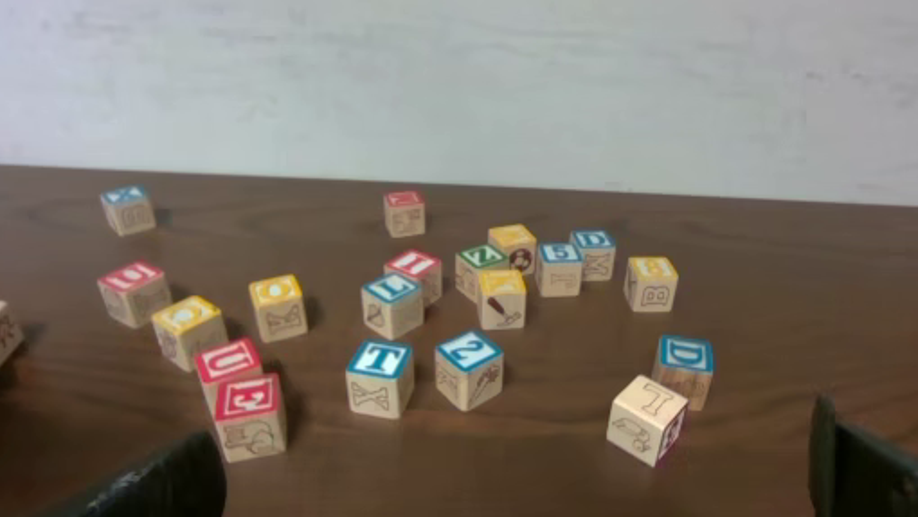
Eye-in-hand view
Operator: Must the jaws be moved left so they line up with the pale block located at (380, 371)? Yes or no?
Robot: yes
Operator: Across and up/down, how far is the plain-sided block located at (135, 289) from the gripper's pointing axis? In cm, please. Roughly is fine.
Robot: To center the plain-sided block located at (135, 289) on the tool axis, the gripper moves 25 cm to the left and 10 cm down.
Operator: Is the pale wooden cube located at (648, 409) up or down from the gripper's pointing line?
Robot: To aim directly at the pale wooden cube located at (648, 409), the end effector must shift, in its own frame, down.
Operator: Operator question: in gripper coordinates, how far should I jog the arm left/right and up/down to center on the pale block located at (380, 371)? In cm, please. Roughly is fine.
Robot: To line the gripper up with the pale block located at (380, 371) in its own frame, it should move 7 cm to the left and 11 cm down.
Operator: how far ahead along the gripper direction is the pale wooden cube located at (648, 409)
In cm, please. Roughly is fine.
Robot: The forward offset of the pale wooden cube located at (648, 409) from the gripper's fingertips along the gripper's axis is 18 cm.
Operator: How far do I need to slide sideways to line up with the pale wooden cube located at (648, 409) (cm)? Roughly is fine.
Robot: The TCP must translate sideways to align with the pale wooden cube located at (648, 409), by 7 cm to the right.
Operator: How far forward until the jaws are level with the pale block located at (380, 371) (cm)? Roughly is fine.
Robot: The approach depth from the fingertips to the pale block located at (380, 371) is about 19 cm.
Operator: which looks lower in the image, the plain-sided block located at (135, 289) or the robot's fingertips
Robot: In the image, the robot's fingertips appear lower than the plain-sided block located at (135, 289).
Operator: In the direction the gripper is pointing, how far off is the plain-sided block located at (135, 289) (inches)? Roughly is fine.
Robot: The axial distance from the jaws to the plain-sided block located at (135, 289) is 10 in.
